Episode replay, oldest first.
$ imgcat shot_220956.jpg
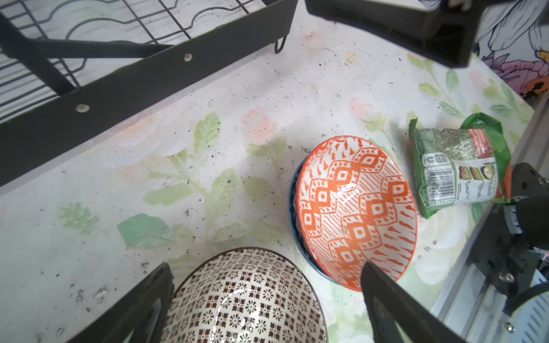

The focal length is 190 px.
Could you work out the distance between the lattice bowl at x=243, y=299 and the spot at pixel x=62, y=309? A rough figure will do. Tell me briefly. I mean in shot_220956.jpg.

About 152 millimeters apart.

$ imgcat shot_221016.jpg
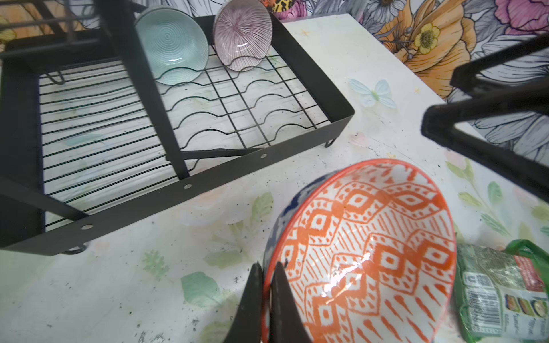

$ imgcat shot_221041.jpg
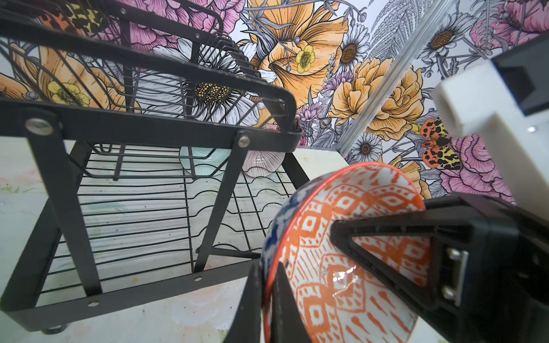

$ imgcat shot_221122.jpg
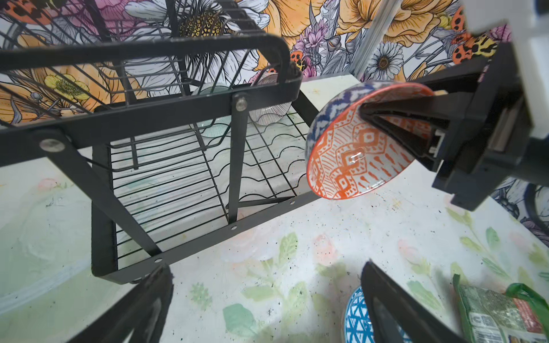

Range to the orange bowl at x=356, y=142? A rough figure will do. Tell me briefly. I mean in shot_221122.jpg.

Estimated at 212 millimeters.

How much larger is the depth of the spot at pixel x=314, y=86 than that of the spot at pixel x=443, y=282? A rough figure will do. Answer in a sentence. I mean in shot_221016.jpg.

The spot at pixel x=314, y=86 sits 225 millimeters further back.

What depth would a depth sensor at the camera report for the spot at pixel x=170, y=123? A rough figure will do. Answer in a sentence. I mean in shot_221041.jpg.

It's about 108 millimeters away.

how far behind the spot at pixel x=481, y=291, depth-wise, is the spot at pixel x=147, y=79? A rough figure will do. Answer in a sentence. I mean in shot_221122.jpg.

My estimate is 147 millimeters.

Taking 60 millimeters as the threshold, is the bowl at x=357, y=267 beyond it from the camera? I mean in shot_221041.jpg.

Yes

